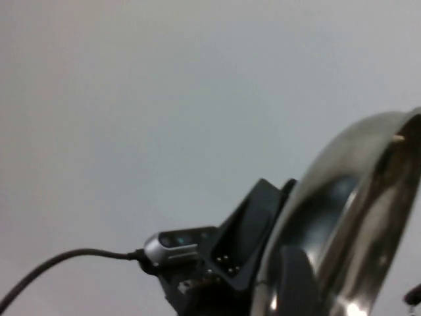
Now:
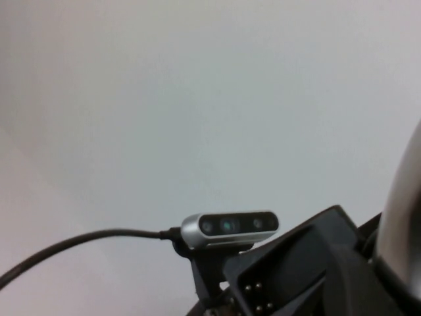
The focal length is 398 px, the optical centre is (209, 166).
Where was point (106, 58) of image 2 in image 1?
[57, 122]
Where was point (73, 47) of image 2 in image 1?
[26, 113]
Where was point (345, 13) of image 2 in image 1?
[249, 78]
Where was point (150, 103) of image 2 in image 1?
[99, 157]
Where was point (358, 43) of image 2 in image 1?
[261, 99]
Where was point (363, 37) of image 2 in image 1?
[263, 94]
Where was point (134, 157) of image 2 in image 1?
[85, 206]
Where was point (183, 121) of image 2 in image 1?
[129, 170]
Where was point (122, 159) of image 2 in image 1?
[74, 210]
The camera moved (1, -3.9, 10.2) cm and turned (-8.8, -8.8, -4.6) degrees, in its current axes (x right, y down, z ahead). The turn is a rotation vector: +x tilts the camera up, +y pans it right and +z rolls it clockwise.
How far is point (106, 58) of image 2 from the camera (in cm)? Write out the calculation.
Same point in image 1: (57, 122)
Lens distortion: small
With the camera's turn undone = (57, 122) rotated by (8.8, 8.8, 4.6) degrees = (127, 52)
Disparity in x = 127 - 106 = 21 px
Pixels from centre = 127 - 209 = -82 px
Depth = (focal length · move right - pixels from centre · move ahead) / disparity = (398 · 1 - (-82) · 10.2) / 21 = (398 - (-836.4)) / 21 = 1234.4 / 21 = 58.8 cm
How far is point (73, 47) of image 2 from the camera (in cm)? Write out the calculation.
Same point in image 1: (26, 113)
Lens distortion: small
With the camera's turn undone = (26, 113) rotated by (8.8, 8.8, 4.6) degrees = (98, 42)
Disparity in x = 98 - 73 = 25 px
Pixels from centre = 98 - 209 = -111 px
Depth = (focal length · move right - pixels from centre · move ahead) / disparity = (398 · 1 - (-111) · 10.2) / 25 = (398 - (-1132.2)) / 25 = 1530.2 / 25 = 61.2 cm
